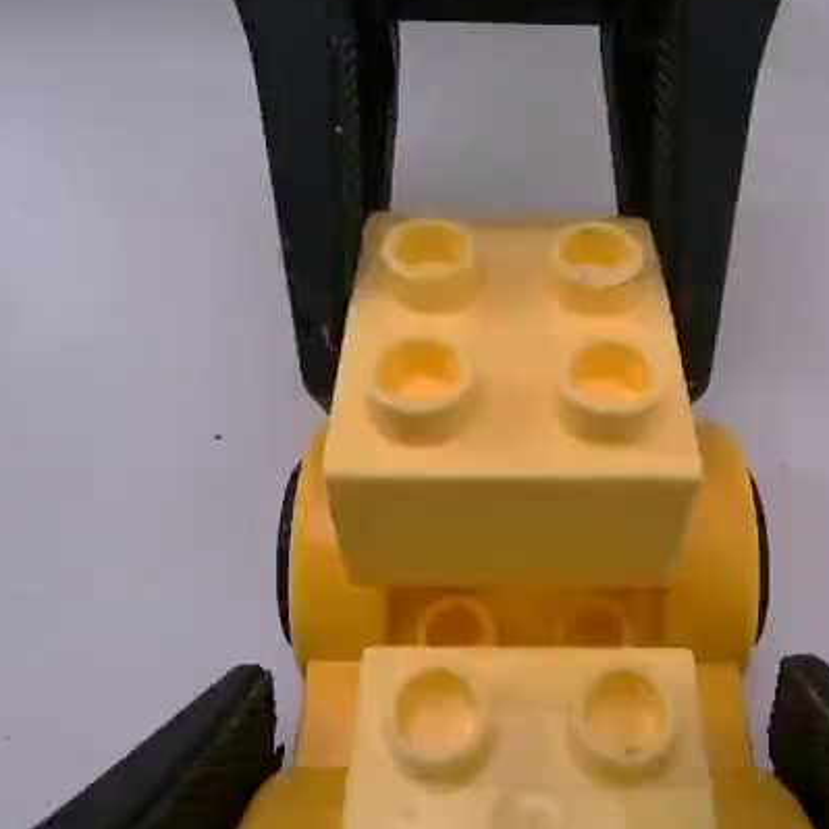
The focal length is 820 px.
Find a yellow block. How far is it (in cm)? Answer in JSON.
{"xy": [514, 441], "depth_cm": 7.1}
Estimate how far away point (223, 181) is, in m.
0.189
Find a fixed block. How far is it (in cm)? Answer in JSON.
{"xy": [518, 773], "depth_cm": 6.9}
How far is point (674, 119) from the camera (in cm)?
8.1
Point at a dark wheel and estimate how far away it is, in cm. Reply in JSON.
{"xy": [287, 510], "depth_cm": 9.8}
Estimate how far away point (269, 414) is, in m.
0.145
